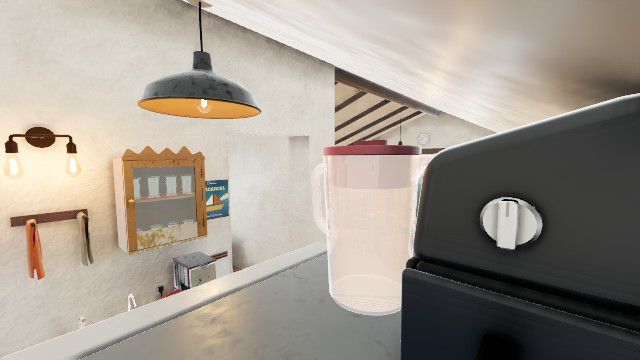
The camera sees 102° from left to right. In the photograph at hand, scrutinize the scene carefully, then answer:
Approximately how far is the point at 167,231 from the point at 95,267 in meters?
0.45

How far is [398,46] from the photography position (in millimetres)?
372

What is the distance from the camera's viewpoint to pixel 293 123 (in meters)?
2.70

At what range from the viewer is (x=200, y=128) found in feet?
6.53

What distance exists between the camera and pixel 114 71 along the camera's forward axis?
1.58m

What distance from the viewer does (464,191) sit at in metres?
0.23

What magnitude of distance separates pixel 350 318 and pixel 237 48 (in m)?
2.34

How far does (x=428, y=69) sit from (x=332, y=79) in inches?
111.85

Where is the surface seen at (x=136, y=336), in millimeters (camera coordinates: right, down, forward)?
(-250, 213, 356)

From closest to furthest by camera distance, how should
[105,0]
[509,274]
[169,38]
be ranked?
[509,274]
[105,0]
[169,38]

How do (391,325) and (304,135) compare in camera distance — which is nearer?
(391,325)

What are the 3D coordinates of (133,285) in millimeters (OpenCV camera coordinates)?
(-1224, 692, 1715)

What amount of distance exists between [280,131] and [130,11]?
1.36 metres

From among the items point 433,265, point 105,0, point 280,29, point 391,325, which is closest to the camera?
point 433,265

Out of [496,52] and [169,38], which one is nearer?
[496,52]

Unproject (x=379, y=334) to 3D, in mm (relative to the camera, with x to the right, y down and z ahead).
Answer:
(82, 212, 358)

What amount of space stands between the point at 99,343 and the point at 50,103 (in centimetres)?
166.4

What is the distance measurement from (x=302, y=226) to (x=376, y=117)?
3.77m

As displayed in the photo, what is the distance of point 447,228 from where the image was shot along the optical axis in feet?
0.80

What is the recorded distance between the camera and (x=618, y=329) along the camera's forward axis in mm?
170

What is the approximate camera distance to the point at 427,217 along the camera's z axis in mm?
256

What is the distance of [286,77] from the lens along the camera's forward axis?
2.60 m

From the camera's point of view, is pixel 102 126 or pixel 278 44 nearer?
pixel 102 126
